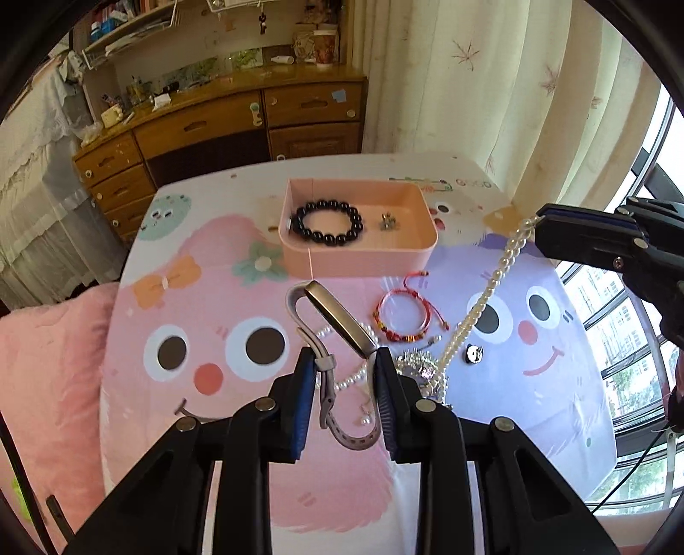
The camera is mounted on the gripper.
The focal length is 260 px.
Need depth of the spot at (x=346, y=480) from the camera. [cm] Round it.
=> Looks like 19 centimeters.
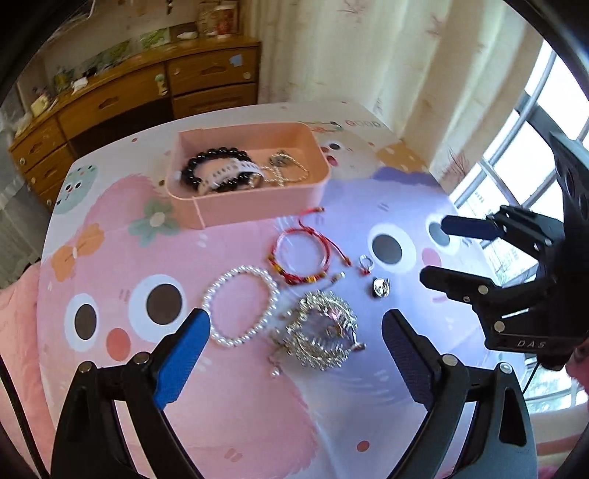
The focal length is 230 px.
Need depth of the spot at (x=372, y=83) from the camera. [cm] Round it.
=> Looks like 38 centimeters.
